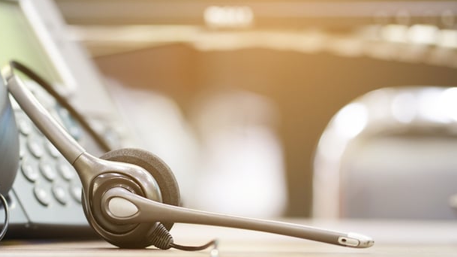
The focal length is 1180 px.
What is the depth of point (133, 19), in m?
0.947
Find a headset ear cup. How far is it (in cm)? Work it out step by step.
Position in the image: (153, 170)
Endpoints: (118, 149), (179, 198)
Span in pixels = √((179 - 118)² + (198 - 149)²) = 78 px
True span ≈ 4.0 cm
Distance = focal length × true span / span in pixels = 1180 × 4.0 / 78 = 60.5 cm
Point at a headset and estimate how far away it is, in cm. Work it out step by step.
Position in the image: (145, 188)
Endpoints: (7, 86), (370, 246)
Span in pixels = √((370 - 7)² + (246 - 86)²) = 397 px
True span ≈ 19.8 cm
Distance = focal length × true span / span in pixels = 1180 × 19.8 / 397 = 58.9 cm
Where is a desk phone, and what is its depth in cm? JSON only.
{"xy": [59, 65], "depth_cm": 86.8}
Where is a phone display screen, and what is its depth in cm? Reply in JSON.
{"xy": [11, 34], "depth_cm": 83.6}
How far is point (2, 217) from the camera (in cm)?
63.5
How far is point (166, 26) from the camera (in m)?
0.956
